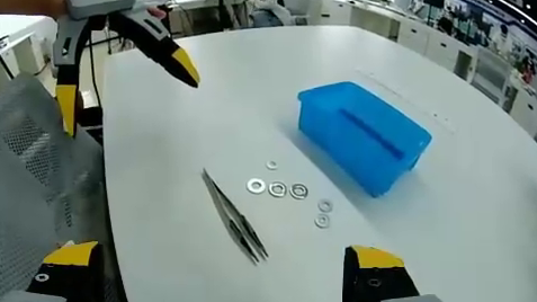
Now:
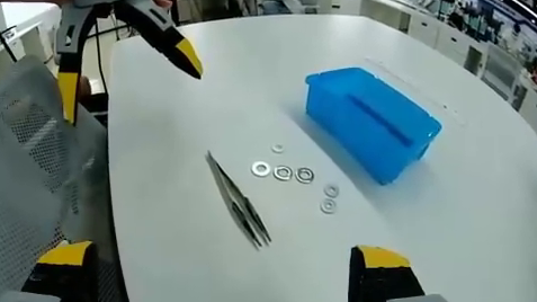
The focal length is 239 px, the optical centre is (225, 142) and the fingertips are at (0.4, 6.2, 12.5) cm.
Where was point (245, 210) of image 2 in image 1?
[242, 227]
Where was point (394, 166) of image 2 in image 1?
[386, 178]
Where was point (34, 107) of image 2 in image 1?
[28, 120]
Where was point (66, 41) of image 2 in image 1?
[63, 53]
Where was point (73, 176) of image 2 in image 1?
[67, 190]
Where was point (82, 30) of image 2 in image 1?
[79, 43]
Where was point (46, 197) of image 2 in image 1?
[44, 211]
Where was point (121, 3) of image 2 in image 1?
[115, 15]
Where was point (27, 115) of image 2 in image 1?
[22, 127]
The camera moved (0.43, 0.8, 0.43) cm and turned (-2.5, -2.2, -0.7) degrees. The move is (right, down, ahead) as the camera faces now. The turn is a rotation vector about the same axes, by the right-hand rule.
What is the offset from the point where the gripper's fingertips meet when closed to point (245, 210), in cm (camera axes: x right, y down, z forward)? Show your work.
Match in image 1: (242, 227)
Lens distortion: small
Corrected for the turn = (242, 227) rotated by (2.5, 2.2, 0.7) degrees = (250, 216)
Parallax in y = 216 - 210 = 6 px, too small to triangulate
Depth by eye ≈ 21.0 cm
Right of the camera = (x - centre x) · depth / focal length = (245 - 225) · 21.0 / 239 = 1.8 cm
Down from the camera = (y - centre y) · depth / focal length = (210 - 142) · 21.0 / 239 = 6.0 cm
From the fingertips = (right, down, depth) - fingertips = (1.8, 6.0, 21.0) - (0.4, 6.2, 12.5) = (1.4, -0.2, 8.5) cm
Between the fingers? no
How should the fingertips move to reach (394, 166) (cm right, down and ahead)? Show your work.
Match in image 1: (386, 178)
Lens distortion: too large to triangulate
Depth by eye ≈ 19.6 cm
Right of the camera ≈ 17.0 cm
Down from the camera ≈ 2.4 cm
From the fingertips = (right, down, depth) - fingertips = (17.0, 2.4, 19.6) - (0.4, 6.2, 12.5) = (16.6, -3.8, 7.1) cm
Between the fingers? no
